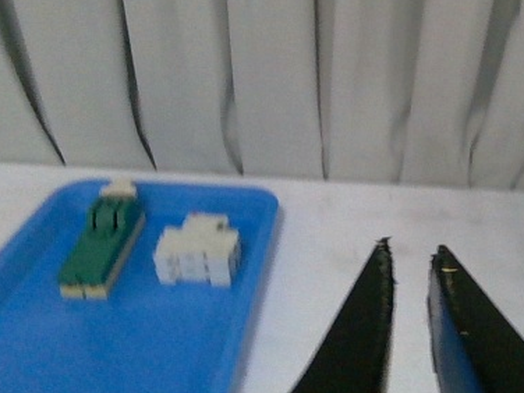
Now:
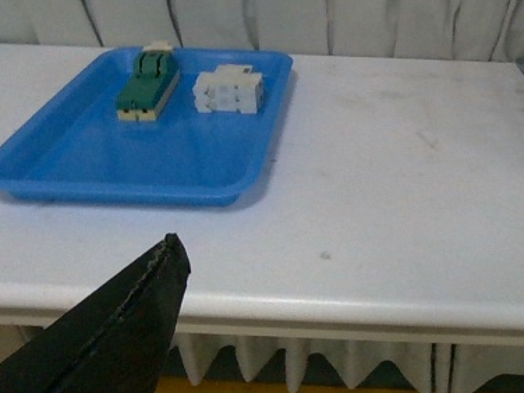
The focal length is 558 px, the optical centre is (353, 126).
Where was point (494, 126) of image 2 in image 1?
[520, 304]
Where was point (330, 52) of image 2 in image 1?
[326, 176]
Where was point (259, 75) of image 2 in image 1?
[235, 235]
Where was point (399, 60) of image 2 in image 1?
[405, 189]
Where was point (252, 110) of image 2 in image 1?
[226, 282]
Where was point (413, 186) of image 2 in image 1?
out of view
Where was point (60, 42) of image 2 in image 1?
[14, 159]
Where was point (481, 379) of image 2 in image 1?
out of view
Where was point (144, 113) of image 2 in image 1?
[92, 289]
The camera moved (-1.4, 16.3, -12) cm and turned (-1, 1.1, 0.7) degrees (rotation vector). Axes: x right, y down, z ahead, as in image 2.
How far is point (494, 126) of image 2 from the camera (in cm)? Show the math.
In image 1: (520, 304)
Lens distortion: small
With the camera's turn undone = (520, 304) rotated by (1, -1.1, -0.7) degrees = (510, 290)
Disparity in y = 290 - 126 = 164 px
Pixels from centre = 290 - 126 = 164 px
Depth = (focal length * move down - pixels from centre * move ahead) / disparity = (558 * 16.3 - 164 * (-12)) / 164 = (9095.4 - (-1968)) / 164 = 11063.4 / 164 = 67.5 cm
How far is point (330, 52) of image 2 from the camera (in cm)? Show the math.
In image 1: (326, 176)
Lens distortion: small
With the camera's turn undone = (326, 176) rotated by (1, -1.1, -0.7) degrees = (316, 167)
Disparity in y = 167 - 52 = 115 px
Pixels from centre = 167 - 126 = 41 px
Depth = (focal length * move down - pixels from centre * move ahead) / disparity = (558 * 16.3 - 41 * (-12)) / 115 = (9095.4 - (-492)) / 115 = 9587.4 / 115 = 83.4 cm
